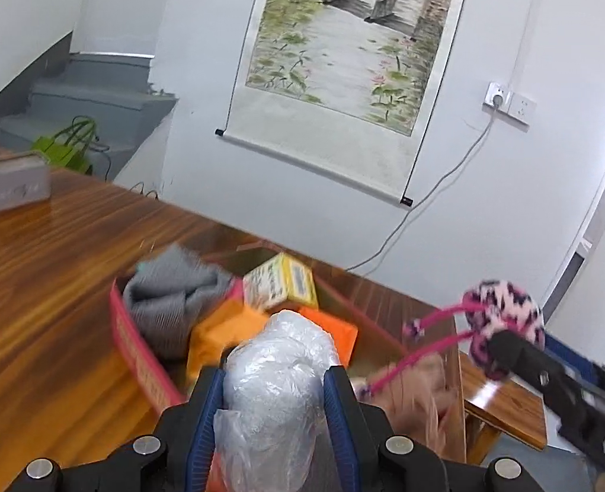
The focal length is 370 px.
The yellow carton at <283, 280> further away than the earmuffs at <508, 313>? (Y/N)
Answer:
Y
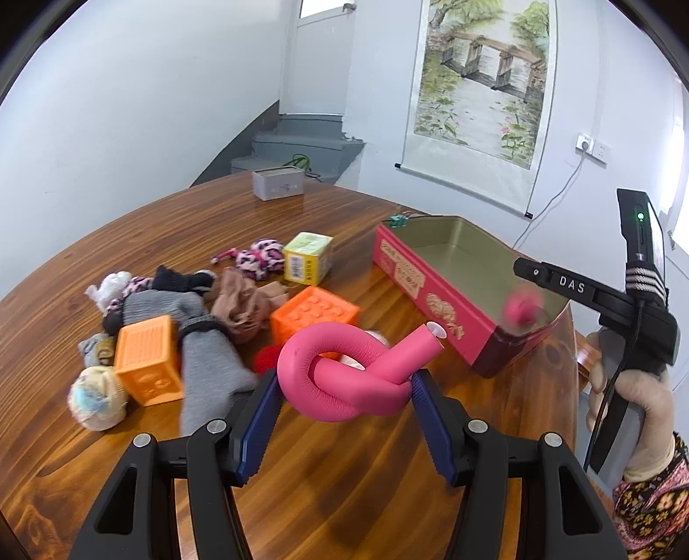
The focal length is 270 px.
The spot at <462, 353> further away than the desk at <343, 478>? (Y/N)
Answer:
Y
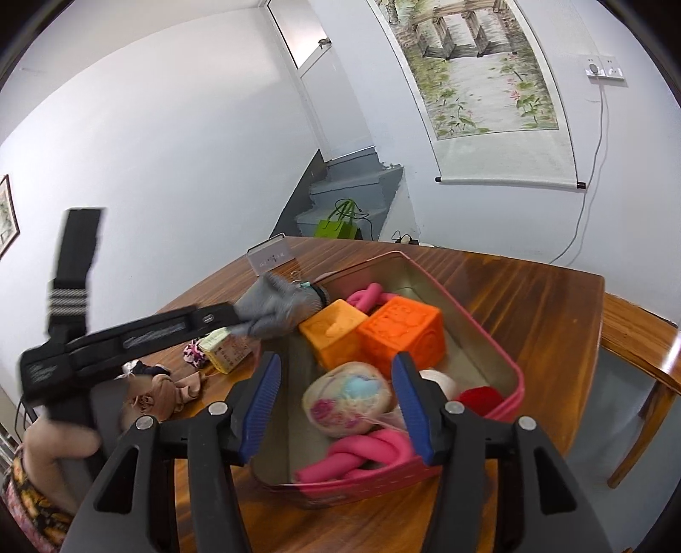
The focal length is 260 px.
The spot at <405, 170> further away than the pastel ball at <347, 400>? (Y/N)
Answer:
Y
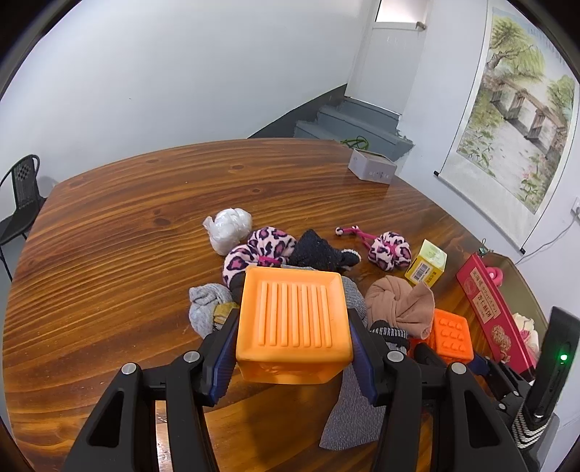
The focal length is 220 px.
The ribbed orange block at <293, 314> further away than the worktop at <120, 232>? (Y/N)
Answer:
N
